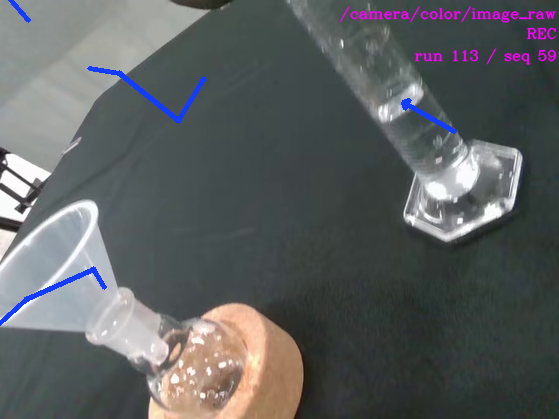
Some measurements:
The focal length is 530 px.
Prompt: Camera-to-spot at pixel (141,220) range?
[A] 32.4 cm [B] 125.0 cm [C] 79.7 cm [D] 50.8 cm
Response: D

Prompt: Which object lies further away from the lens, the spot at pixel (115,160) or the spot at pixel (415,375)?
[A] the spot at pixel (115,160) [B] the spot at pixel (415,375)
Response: A

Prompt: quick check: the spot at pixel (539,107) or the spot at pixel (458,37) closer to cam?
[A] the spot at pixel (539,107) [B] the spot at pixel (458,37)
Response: A

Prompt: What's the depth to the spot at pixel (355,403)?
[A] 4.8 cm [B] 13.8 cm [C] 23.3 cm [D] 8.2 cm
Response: C

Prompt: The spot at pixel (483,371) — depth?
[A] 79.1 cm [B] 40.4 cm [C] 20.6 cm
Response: C

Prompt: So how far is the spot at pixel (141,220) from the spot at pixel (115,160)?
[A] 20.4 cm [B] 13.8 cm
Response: A

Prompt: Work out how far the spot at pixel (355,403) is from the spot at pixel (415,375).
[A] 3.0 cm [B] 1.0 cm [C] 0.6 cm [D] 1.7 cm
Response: A

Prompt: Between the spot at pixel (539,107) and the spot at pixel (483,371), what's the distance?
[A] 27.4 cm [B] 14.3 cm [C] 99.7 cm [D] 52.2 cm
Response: B

